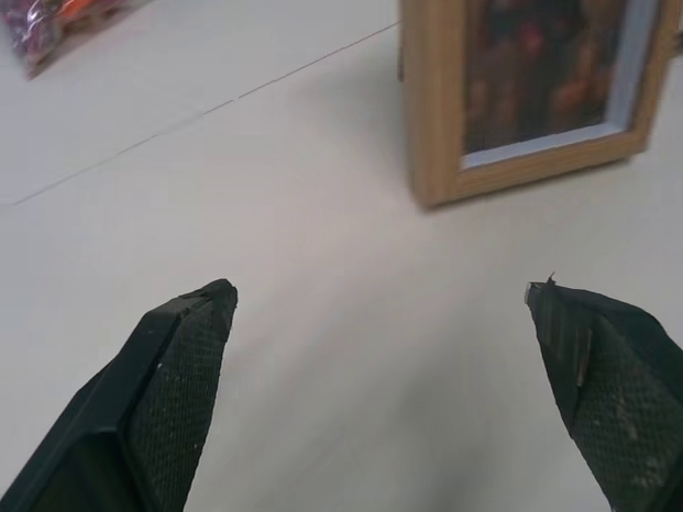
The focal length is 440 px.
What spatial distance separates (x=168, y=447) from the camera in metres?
0.068

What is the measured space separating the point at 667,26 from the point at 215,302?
20.1 cm

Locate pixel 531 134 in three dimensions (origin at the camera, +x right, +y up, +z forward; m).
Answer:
(0.085, 0.055, 0.193)

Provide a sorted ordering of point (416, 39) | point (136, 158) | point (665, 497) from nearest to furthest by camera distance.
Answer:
point (665, 497) → point (416, 39) → point (136, 158)

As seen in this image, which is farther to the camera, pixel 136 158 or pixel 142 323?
pixel 136 158

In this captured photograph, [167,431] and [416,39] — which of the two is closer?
[167,431]

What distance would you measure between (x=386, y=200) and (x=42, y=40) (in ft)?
1.223

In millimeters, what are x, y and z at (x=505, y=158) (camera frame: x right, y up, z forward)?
(72, 43, 189)

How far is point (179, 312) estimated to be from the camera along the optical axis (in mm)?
75

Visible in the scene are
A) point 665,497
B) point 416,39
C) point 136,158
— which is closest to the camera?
point 665,497

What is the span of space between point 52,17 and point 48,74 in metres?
0.060

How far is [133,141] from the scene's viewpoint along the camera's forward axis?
30.0cm

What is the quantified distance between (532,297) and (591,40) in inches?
5.31

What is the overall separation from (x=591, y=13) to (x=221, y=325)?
0.597 feet

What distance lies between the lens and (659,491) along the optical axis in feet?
0.196

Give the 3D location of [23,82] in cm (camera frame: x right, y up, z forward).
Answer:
(-27.0, 14.7, 36.7)

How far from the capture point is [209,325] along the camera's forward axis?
0.087 metres

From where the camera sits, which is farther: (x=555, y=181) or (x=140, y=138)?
(x=140, y=138)

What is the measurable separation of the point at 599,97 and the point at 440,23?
0.088 metres

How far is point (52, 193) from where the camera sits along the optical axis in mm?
263

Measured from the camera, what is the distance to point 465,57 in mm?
166

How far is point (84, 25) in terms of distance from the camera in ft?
1.330

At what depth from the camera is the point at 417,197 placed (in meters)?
0.204
